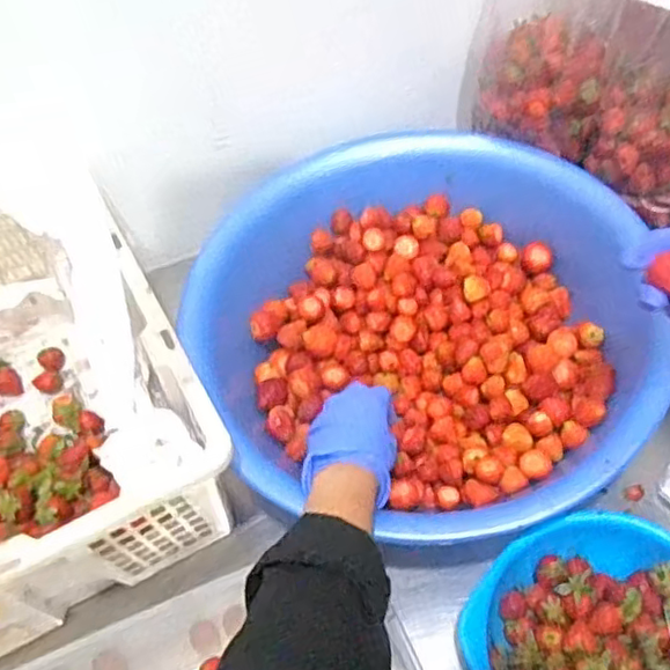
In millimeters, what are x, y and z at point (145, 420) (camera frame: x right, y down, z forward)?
(-137, 66, 548)

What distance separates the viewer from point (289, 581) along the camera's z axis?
15.38 inches

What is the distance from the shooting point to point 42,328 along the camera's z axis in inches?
29.71

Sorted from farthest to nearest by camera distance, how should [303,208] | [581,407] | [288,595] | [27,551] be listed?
[303,208] > [581,407] > [27,551] > [288,595]

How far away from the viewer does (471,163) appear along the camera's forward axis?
70.2cm

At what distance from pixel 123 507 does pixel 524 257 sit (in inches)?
16.94

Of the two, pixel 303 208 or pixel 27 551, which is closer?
pixel 27 551

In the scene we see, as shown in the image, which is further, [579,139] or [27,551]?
[579,139]

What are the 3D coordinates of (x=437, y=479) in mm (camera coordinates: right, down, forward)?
(90, 123, 584)

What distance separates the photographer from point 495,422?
0.607 meters

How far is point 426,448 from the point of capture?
609 mm

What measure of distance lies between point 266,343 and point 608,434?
1.026 feet

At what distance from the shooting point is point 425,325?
68.5 centimetres

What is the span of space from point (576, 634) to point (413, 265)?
0.364 m

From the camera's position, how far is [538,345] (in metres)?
0.626

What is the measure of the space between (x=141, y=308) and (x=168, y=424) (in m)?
0.094

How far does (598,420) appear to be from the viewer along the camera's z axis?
560 mm

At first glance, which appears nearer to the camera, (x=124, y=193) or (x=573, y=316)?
(x=573, y=316)

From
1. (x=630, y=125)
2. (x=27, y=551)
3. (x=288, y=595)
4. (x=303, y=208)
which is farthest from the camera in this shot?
(x=303, y=208)

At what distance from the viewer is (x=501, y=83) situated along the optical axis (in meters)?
0.662

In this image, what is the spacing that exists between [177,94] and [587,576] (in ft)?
2.120

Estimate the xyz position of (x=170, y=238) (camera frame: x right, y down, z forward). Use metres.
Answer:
(-0.168, -0.099, 0.798)

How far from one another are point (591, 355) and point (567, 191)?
15.9 centimetres
